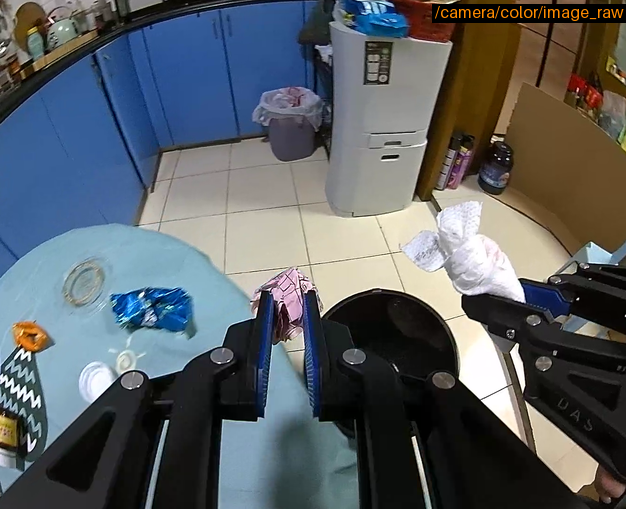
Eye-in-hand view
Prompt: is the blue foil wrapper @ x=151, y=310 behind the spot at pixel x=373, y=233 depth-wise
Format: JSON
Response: {"estimate": false}

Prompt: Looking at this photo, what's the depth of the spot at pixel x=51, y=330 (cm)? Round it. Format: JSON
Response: {"estimate_cm": 22}

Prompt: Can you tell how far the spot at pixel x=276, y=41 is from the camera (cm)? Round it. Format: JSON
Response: {"estimate_cm": 105}

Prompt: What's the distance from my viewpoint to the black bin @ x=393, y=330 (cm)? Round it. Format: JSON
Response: {"estimate_cm": 50}

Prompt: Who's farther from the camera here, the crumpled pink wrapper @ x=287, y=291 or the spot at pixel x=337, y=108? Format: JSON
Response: {"estimate": "spot at pixel x=337, y=108"}

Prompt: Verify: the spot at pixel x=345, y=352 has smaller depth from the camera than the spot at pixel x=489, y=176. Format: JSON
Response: {"estimate": true}

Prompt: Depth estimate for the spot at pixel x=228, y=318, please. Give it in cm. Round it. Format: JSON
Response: {"estimate_cm": 24}

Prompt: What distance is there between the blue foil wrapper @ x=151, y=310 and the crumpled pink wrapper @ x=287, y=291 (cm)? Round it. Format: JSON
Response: {"estimate_cm": 16}

